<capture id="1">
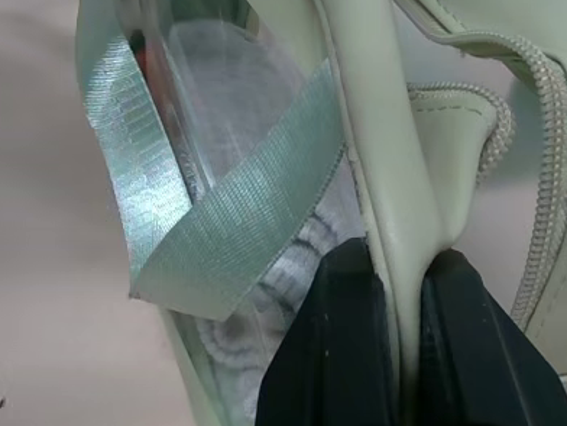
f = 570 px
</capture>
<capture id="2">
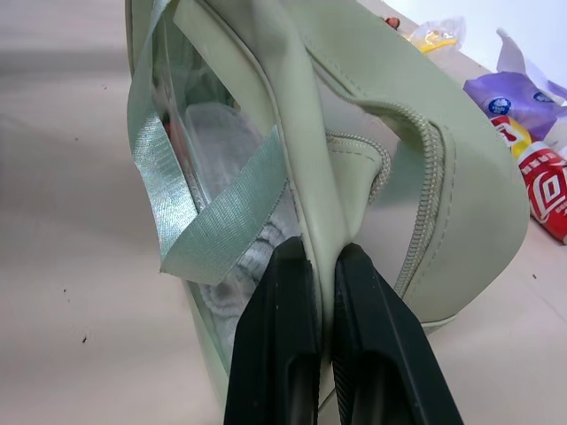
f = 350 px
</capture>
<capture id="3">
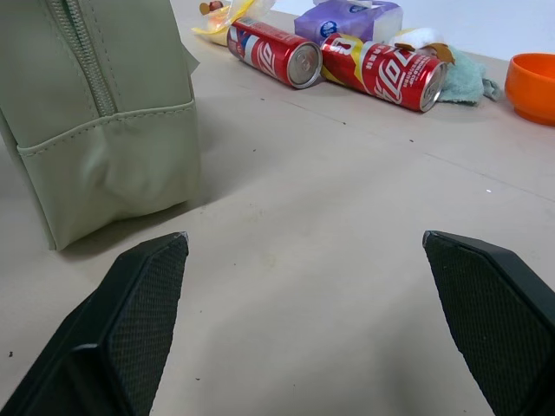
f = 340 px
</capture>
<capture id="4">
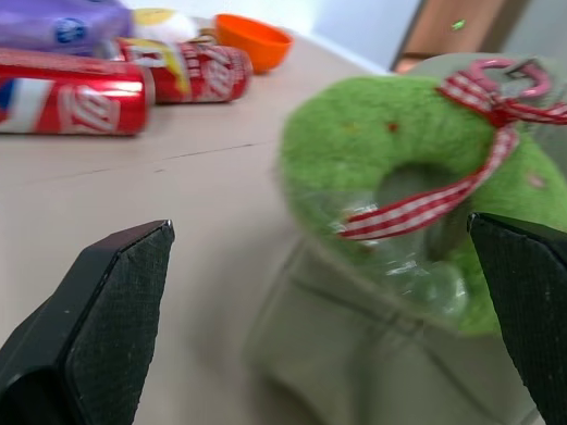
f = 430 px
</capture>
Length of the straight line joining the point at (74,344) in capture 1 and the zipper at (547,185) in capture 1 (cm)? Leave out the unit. 17.4
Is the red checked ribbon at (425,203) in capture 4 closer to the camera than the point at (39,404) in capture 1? Yes.
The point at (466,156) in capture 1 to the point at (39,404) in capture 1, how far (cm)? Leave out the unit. 16.7
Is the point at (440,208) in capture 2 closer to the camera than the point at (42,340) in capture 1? Yes.
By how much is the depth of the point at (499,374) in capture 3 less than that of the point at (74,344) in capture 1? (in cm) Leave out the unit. 13.9
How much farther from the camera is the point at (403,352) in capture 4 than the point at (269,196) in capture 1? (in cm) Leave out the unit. 3.7
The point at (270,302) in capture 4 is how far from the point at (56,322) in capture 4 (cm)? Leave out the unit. 11.5
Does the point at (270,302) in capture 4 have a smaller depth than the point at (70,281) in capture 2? Yes.
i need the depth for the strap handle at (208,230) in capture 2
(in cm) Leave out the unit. 12.0
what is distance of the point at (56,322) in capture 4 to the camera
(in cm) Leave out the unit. 6.2
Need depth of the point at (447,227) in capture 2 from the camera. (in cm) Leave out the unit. 9.1
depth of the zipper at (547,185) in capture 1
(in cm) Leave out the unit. 8.9
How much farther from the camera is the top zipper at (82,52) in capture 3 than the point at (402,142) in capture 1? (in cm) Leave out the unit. 7.5
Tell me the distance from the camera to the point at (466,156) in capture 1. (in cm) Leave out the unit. 8.5
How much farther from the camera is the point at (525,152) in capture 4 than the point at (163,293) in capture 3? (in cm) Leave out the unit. 4.4
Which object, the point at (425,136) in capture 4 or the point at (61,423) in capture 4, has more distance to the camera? point at (425,136) in capture 4
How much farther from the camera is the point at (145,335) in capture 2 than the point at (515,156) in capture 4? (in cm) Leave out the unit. 6.6
